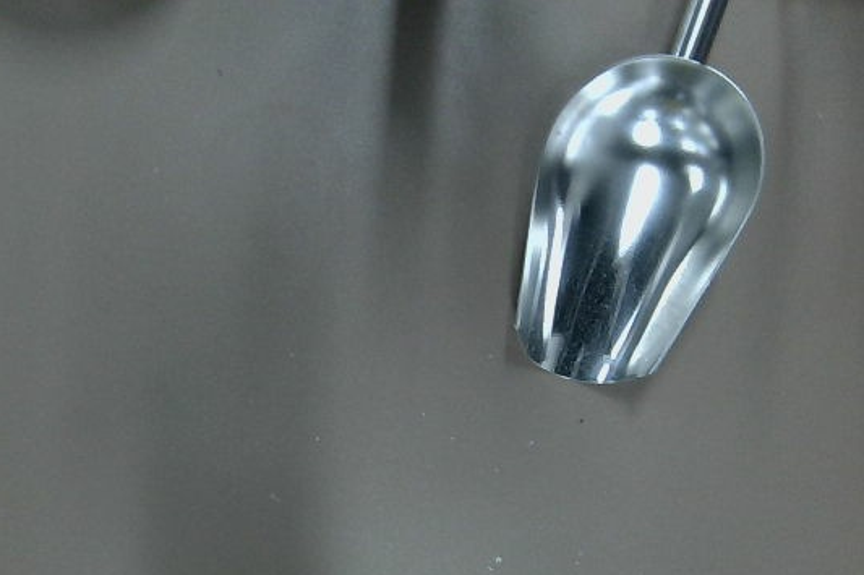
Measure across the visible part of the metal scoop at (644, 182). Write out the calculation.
Physical size: about 14.9 cm
Edges: (543, 366), (708, 67)
Size in pixels = sqrt((708 - 543)^2 + (366 - 67)^2) = 342 px
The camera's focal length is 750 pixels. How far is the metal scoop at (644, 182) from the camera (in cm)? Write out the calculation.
Depth = focal length * physical size / size in pixels = 750 * 14.9 / 342 = 32.7 cm
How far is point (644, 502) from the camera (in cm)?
37.1
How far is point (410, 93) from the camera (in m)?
0.375
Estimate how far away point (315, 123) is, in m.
0.376
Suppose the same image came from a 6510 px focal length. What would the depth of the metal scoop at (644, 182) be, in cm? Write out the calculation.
Depth = focal length * physical size / size in pixels = 6510 * 14.9 / 342 = 283.6 cm
